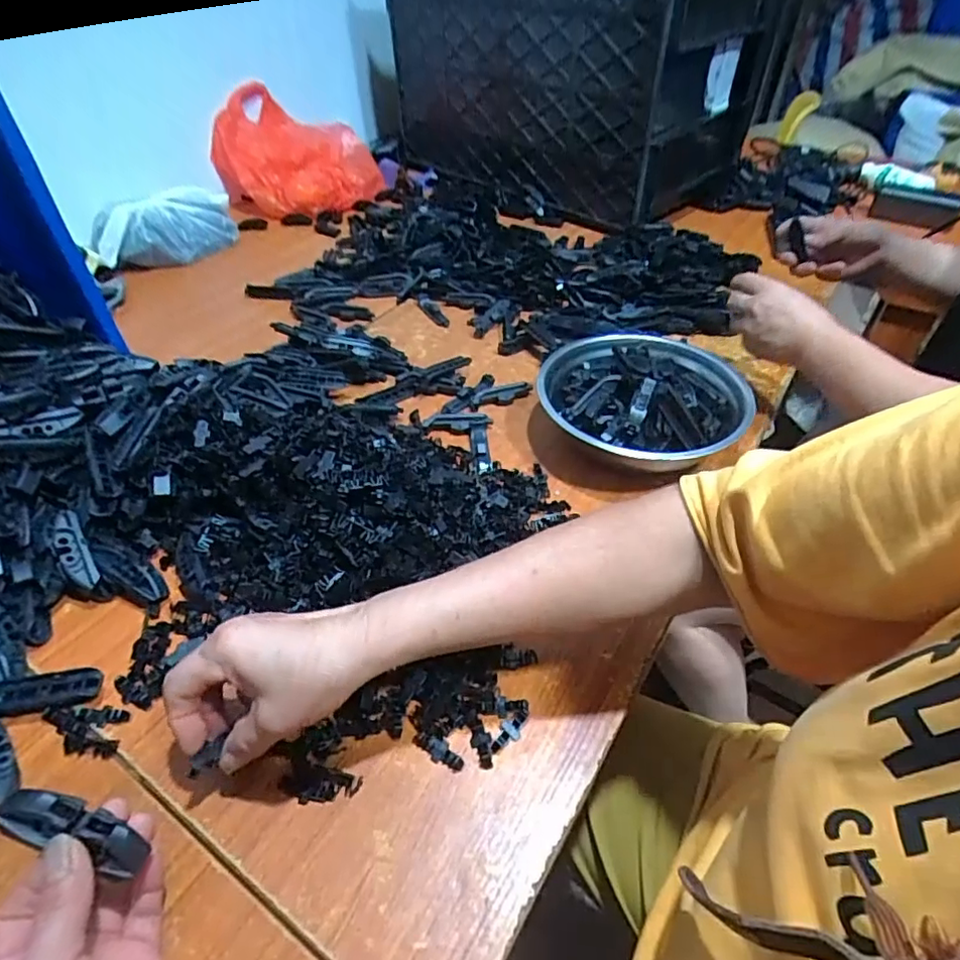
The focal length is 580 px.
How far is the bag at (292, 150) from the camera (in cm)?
107.4
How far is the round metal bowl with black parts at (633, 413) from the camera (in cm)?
58.8
